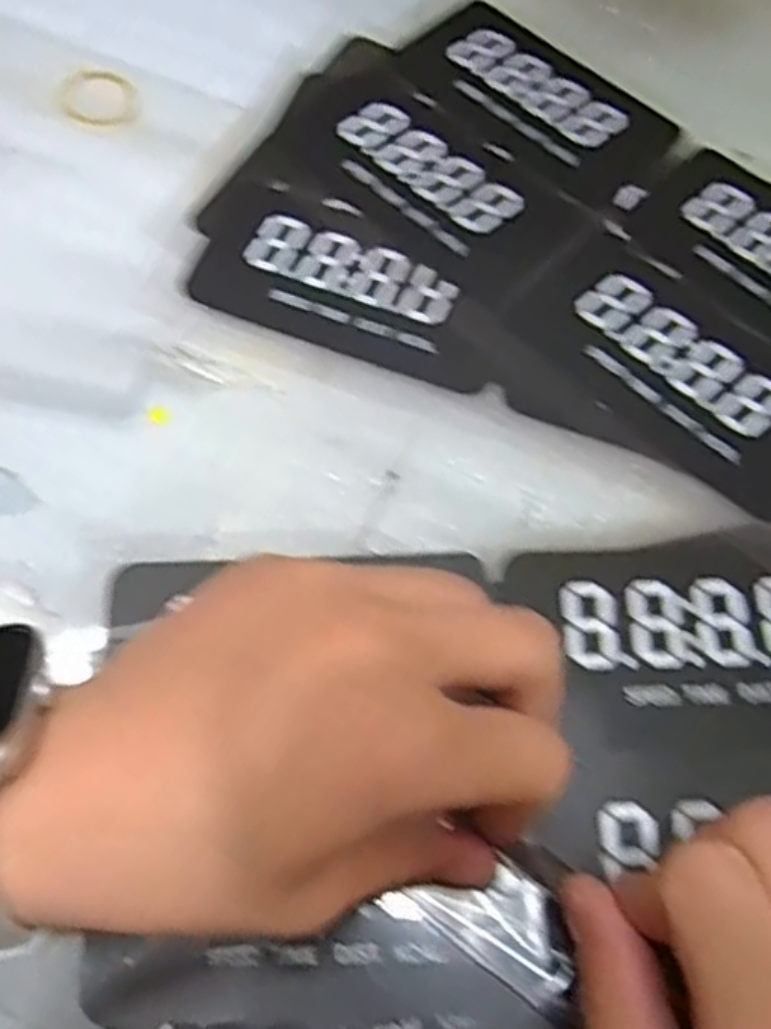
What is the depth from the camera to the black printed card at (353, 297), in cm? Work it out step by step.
Edge pixels: (190, 273), (486, 374)
True size across the view ≈ 11.0 cm
Size in the image = √((486 − 190)² + (374 − 273)²) = 313 px
Focal length ≈ 940 px
Distance = focal length × true size ÷ size in the image = 940 × 11.0 ÷ 313 = 33.0 cm
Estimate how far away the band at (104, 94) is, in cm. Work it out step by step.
Edge pixels: (59, 98), (138, 98)
True size across the view ≈ 3.1 cm
Size in the image = 138 − 59 = 79 px
Distance = focal length × true size ÷ size in the image = 940 × 3.1 ÷ 79 = 36.9 cm
